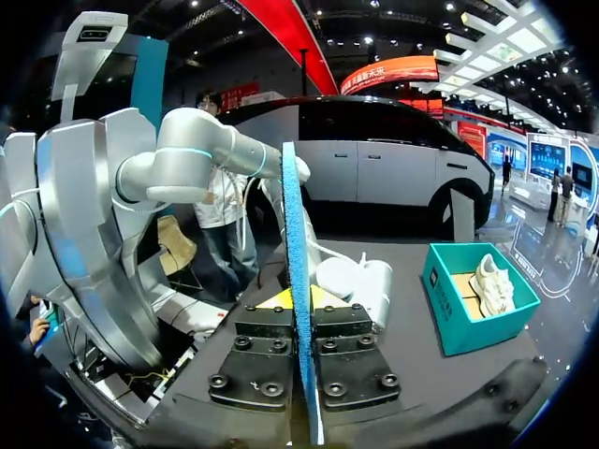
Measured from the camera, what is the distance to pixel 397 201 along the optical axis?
238.5cm

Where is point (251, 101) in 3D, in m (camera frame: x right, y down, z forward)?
(-1.404, -3.063, 4.570)

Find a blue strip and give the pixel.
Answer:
(298, 243)

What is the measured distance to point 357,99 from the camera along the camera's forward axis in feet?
7.15

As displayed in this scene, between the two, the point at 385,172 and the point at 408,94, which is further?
the point at 408,94

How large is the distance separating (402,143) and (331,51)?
173.64 inches

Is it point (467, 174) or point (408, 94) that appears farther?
point (408, 94)

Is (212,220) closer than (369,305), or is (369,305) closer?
(369,305)

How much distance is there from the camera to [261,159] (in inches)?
19.17

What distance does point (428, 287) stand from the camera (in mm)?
536

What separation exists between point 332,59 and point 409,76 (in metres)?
2.23

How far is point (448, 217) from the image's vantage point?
2.21 m

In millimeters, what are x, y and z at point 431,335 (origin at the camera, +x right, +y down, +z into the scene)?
(344, 322, 377)

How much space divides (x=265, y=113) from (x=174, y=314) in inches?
102.45

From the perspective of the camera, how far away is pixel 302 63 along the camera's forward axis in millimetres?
4342

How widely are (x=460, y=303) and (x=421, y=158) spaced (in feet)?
7.49

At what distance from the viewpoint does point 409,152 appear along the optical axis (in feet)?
6.94

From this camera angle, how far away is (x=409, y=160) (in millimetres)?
2147
